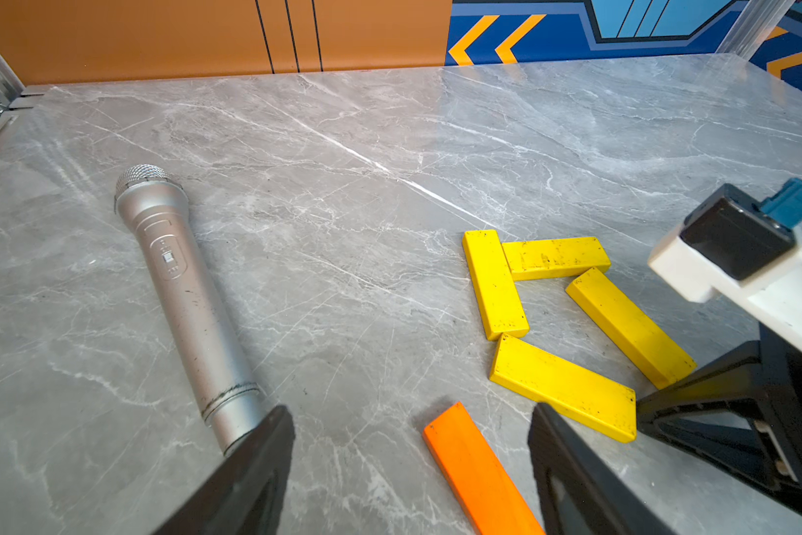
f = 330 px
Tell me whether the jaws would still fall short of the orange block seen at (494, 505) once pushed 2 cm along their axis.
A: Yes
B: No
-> A: Yes
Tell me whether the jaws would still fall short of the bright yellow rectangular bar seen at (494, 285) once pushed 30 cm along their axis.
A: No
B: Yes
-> A: No
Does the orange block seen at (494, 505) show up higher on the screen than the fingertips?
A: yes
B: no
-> B: no
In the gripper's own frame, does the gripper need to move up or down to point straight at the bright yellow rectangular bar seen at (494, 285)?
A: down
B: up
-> A: down
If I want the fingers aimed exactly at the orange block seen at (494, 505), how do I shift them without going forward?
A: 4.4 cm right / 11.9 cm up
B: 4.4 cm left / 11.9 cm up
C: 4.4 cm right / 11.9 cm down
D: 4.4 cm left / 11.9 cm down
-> C: 4.4 cm right / 11.9 cm down
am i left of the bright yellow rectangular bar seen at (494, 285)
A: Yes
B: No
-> A: Yes
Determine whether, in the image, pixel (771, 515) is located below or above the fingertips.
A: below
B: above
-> A: below
